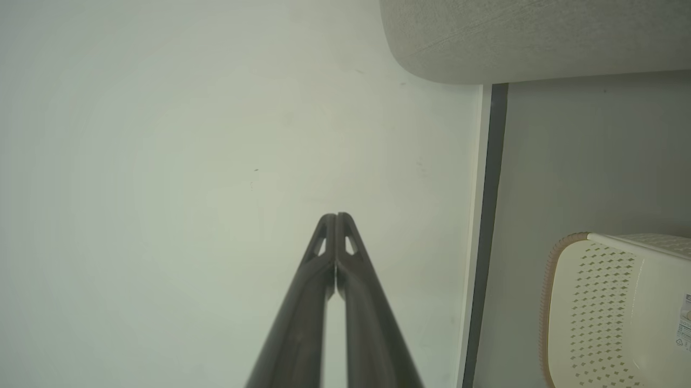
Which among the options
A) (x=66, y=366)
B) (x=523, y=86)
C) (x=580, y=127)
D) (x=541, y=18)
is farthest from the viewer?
(x=66, y=366)

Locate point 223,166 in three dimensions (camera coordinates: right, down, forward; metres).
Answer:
(-0.259, -0.059, 0.570)

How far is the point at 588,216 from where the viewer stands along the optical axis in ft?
1.471

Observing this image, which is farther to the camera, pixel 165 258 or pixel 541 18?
pixel 165 258

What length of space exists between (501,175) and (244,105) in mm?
614

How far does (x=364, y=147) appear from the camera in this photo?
60.7cm

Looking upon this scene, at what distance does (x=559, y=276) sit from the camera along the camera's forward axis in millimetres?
406

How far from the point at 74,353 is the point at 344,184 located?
0.823 metres

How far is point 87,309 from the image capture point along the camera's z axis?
61.6 cm

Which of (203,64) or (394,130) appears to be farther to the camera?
(394,130)

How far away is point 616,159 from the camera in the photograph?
388 mm

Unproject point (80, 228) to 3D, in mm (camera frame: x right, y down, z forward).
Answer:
(-573, 76, 557)

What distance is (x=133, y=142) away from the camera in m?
0.525

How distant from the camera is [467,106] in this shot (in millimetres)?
614

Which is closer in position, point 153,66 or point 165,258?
point 153,66

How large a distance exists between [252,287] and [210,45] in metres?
0.556

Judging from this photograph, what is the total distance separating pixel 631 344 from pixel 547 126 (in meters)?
0.396

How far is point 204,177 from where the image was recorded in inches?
22.46

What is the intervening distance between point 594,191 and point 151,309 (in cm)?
97.4

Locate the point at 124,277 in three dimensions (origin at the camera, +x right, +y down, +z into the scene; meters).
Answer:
(-0.516, 0.198, 0.611)

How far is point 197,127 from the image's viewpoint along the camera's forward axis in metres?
0.536

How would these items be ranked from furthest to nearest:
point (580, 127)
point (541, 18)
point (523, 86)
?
point (523, 86)
point (580, 127)
point (541, 18)

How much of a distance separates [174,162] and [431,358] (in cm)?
95.3
